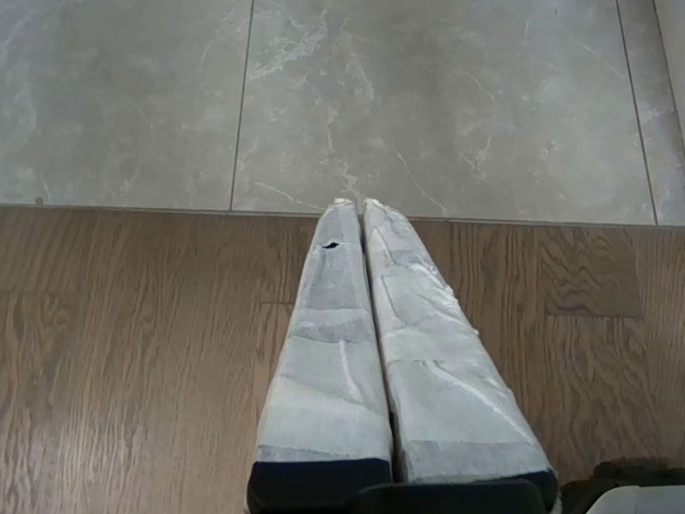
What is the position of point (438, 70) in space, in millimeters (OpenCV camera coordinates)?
(151, -295, 893)

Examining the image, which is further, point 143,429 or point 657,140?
point 657,140

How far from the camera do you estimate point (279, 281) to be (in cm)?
77.0

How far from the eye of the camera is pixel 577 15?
93.9cm

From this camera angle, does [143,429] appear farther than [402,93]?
No

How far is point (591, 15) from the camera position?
940mm

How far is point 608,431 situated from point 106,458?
633 millimetres

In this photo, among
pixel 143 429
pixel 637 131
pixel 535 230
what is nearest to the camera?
pixel 143 429

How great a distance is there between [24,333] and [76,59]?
450 mm

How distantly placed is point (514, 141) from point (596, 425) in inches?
16.27

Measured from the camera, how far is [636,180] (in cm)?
84.0

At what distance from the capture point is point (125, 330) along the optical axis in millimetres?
737

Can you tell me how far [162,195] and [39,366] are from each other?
0.934 feet

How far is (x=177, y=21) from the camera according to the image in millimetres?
911

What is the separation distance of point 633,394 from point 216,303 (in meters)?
0.558

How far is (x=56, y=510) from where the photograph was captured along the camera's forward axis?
66.1 cm

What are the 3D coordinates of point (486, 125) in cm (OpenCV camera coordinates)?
(21.7, -19.9, 86.2)

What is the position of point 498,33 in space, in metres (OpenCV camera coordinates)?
(0.253, -0.366, 0.923)

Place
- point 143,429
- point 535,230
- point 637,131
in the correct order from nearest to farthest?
1. point 143,429
2. point 535,230
3. point 637,131

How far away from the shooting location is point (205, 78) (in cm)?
87.4

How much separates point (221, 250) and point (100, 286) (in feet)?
0.565

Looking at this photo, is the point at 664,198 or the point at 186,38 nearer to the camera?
the point at 664,198

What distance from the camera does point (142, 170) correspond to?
2.678 feet
